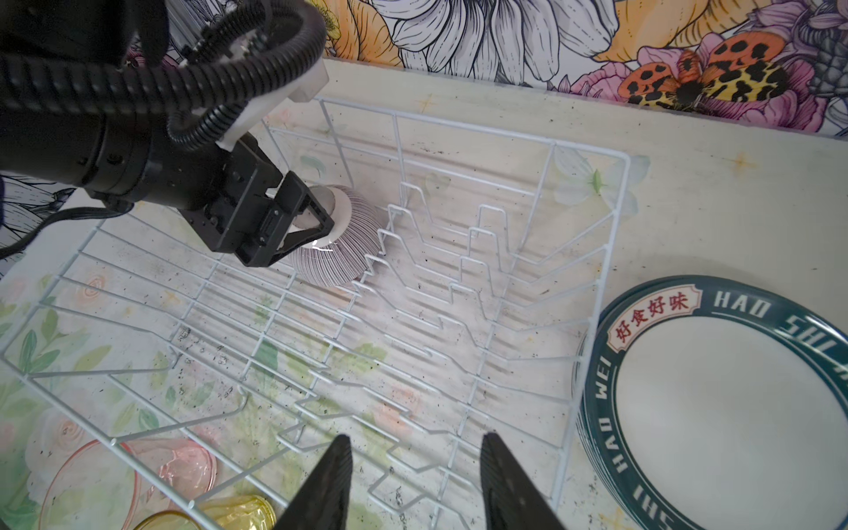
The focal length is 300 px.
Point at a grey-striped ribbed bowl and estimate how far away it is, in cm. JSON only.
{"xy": [328, 266], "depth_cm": 30.1}
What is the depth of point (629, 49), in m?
0.35
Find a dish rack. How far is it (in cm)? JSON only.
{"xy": [431, 354], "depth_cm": 30.7}
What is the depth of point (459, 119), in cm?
41.2
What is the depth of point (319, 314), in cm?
34.7
